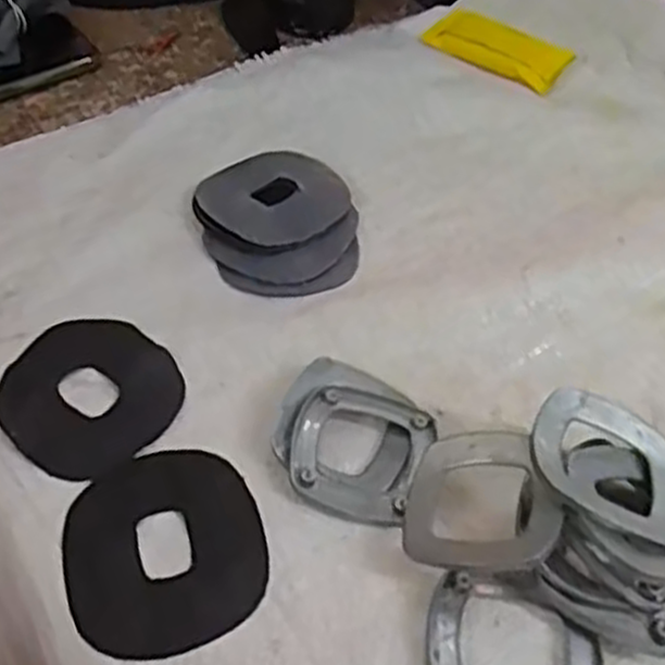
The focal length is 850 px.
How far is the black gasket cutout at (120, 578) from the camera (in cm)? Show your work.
Edge pixels: (165, 452), (165, 659)
Physical size: about 8.3 cm
Size in pixels = 659 - 452 = 207 px
Distance = focal length * physical size / size in pixels = 850 * 8.3 / 207 = 34.1 cm
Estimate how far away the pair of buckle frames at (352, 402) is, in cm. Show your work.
Edge pixels: (280, 412), (416, 469)
Physical size: about 6.4 cm
Size in pixels = sqrt((416 - 280)^2 + (469 - 412)^2) = 147 px
Distance = focal length * physical size / size in pixels = 850 * 6.4 / 147 = 37.0 cm
